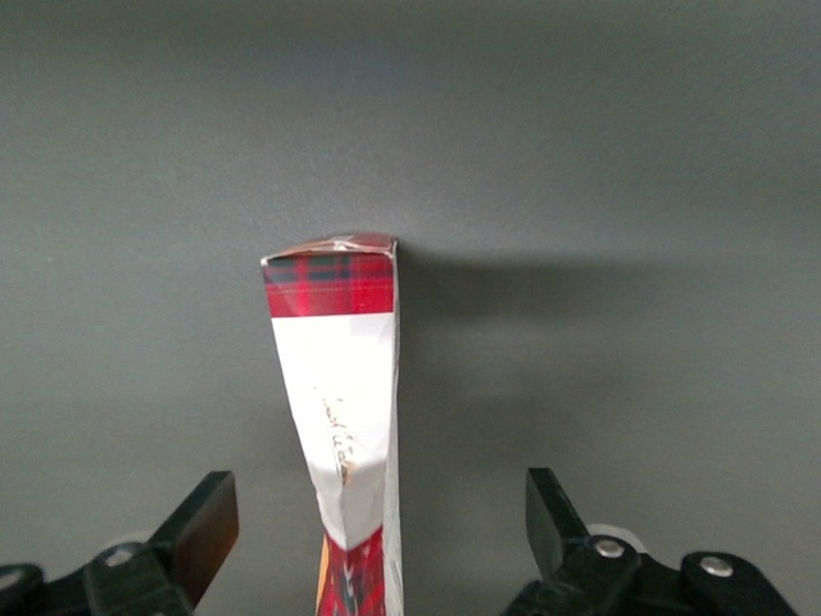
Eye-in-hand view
Prompt: gap between jaw tips and the box seen at (343, 424)? Use a full sentence.
Response: Measured at the fingertips, my distance to the box seen at (343, 424) is 0.8 inches.

